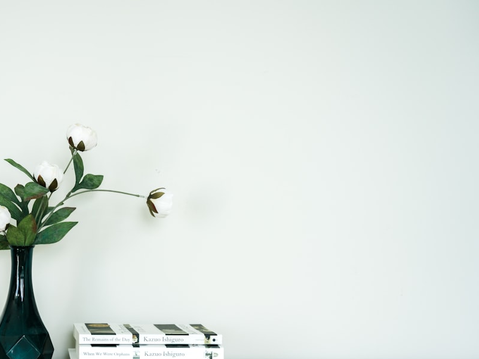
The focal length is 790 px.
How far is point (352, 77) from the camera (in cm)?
120.6
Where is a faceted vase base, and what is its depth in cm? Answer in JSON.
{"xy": [20, 353], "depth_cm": 102.1}
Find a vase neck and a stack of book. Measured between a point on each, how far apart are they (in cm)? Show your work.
Vase neck: pixel (21, 274), depth ≈ 104.4 cm
Stack of book: pixel (146, 352), depth ≈ 101.9 cm
Gap in the image plane ≈ 19.4 cm
Depth gap = 104.4 - 101.9 = 2.5 cm
Distance = sqrt(gap in the image plane^2 + depth gap^2) = sqrt(19.4^2 + 2.5^2) = 19.6 cm
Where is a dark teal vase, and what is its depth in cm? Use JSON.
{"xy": [20, 324], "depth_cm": 102.8}
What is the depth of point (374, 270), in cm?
118.9
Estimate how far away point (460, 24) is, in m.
1.226
